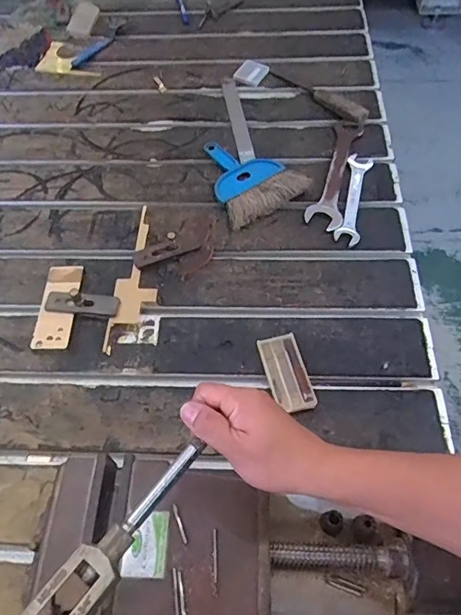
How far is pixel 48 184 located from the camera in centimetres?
77.9

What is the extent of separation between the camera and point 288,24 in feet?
3.317

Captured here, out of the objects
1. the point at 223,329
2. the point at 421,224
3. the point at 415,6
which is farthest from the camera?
the point at 415,6

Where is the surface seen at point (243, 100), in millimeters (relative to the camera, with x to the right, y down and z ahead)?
(25, -385, 884)

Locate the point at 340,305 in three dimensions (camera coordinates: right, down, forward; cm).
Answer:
(14.8, -0.3, 64.1)

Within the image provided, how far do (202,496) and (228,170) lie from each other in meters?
0.529

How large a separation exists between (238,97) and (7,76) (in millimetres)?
459

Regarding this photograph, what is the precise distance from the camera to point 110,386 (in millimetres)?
593

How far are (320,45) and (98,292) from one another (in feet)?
2.327

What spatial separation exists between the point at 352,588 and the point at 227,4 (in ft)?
3.610

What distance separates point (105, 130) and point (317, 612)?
79.0 cm

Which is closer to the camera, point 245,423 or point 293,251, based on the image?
point 245,423

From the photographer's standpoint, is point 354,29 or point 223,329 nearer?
point 223,329

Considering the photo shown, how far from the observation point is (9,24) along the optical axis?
101.3 cm

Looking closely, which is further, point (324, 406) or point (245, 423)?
point (324, 406)

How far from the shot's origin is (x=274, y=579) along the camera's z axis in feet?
1.369

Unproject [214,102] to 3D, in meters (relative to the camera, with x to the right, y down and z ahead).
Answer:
(-0.030, -0.380, 0.880)

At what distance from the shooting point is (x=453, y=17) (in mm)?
2140

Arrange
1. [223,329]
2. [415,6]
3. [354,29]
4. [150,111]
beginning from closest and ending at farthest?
1. [223,329]
2. [150,111]
3. [354,29]
4. [415,6]

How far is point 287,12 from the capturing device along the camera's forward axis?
103.2 centimetres

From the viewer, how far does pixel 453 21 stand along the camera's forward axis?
217.9 centimetres

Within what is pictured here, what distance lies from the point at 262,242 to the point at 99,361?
286 millimetres

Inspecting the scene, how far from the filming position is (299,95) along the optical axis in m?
0.861
